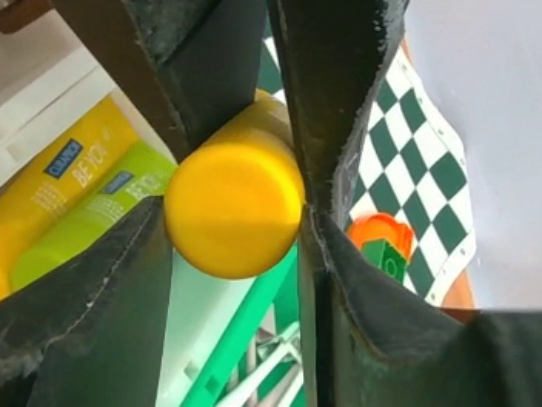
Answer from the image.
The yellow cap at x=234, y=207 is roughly three centimetres across.
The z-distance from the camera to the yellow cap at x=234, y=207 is thirteen centimetres.
